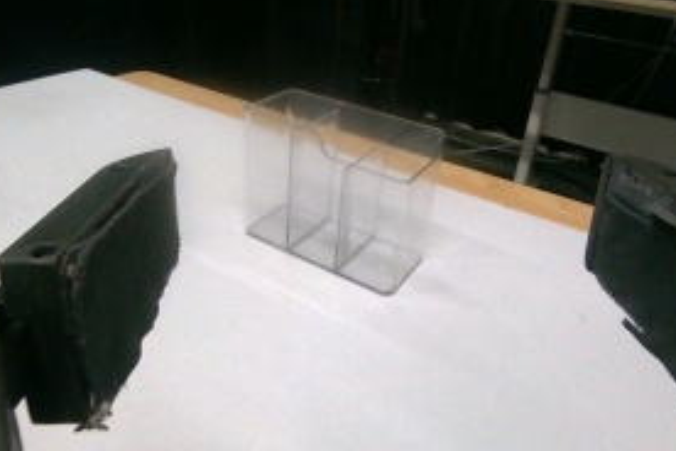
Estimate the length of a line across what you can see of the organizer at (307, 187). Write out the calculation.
True size: about 11.4 cm
Opposite edges: (311, 260), (355, 107)
Size in the image = sqrt((355 - 311)^2 + (260 - 107)^2) = 159 px
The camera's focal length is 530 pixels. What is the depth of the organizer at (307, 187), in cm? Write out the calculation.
Distance from the camera = focal length * true size / size in the image = 530 * 11.4 / 159 = 38.0 cm
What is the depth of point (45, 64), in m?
1.128
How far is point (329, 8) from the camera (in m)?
1.490
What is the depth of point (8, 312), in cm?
6.4
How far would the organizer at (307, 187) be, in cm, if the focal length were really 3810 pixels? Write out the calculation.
Distance from the camera = focal length * true size / size in the image = 3810 * 11.4 / 159 = 273.2 cm
